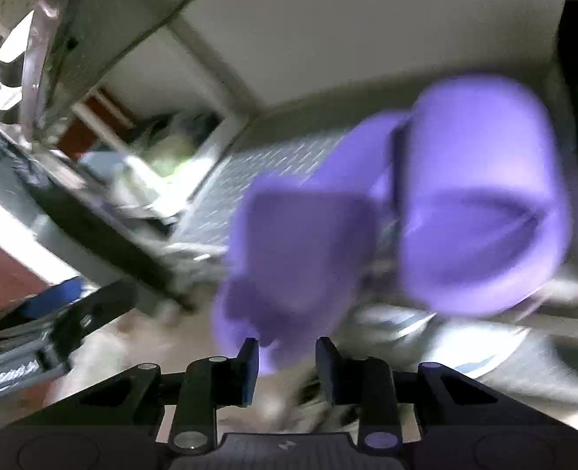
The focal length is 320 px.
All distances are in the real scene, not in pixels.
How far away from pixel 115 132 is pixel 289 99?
0.491 meters

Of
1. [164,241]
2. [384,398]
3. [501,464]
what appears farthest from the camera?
[164,241]

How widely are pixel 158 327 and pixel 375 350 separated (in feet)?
2.362

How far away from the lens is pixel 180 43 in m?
0.464

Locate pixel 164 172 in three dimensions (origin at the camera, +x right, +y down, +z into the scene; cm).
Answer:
(-20.1, -10.3, 49.2)

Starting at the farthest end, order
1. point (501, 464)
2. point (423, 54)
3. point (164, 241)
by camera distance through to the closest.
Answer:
point (164, 241) → point (423, 54) → point (501, 464)

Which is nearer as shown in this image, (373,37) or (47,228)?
(373,37)

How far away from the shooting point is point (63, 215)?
0.586 meters

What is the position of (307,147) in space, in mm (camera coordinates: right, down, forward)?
(23, -109, 390)

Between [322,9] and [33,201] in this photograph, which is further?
[33,201]

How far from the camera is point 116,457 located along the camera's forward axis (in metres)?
0.041

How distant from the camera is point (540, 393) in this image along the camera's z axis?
0.277 meters

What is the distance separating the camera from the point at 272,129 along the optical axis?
48.5 centimetres

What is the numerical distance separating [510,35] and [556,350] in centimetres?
37.9

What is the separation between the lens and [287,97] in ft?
1.678

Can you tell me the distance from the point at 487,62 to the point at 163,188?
0.489 m

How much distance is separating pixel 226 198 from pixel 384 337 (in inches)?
11.63

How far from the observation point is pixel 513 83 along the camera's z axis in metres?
0.249

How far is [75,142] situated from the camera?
66.0cm

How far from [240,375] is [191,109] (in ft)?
2.031

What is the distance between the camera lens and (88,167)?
68.8cm

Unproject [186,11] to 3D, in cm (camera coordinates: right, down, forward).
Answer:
(-16.1, -36.4, 41.0)

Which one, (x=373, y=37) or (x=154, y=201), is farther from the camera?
(x=154, y=201)
